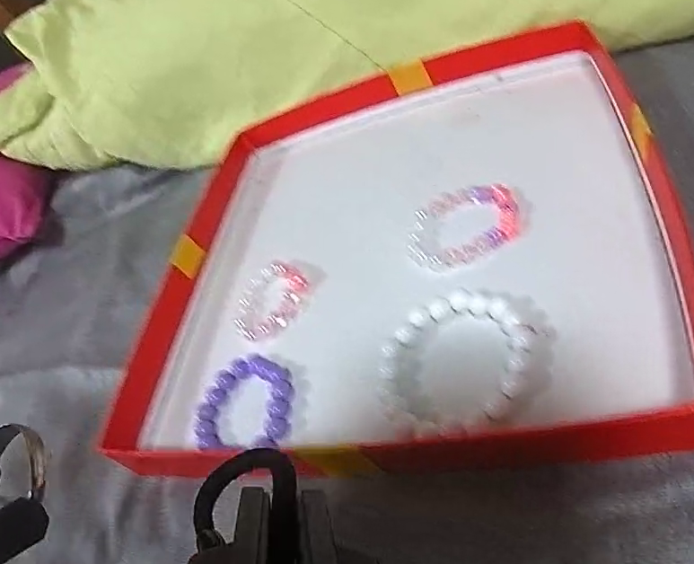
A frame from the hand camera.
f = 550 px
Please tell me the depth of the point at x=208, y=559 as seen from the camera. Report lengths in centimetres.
8.6 centimetres

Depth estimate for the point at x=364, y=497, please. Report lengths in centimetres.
19.3 centimetres

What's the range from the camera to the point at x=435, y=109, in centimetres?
34.5 centimetres

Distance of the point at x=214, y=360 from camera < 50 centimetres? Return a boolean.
True

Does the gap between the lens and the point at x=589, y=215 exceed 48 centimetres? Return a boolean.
False

